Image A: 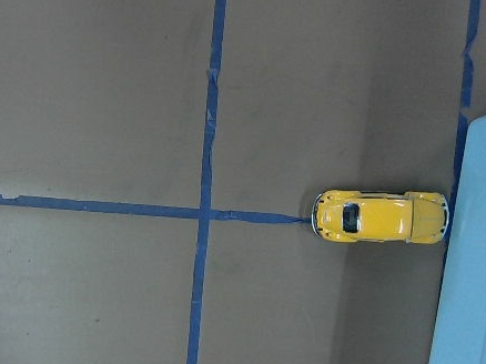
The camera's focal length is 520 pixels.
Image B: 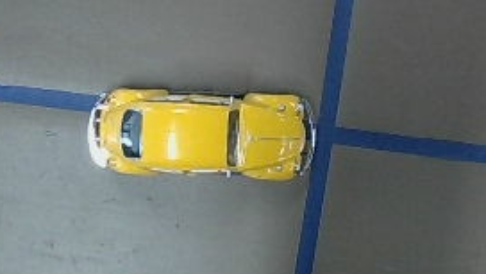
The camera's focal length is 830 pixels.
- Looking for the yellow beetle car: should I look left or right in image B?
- Left.
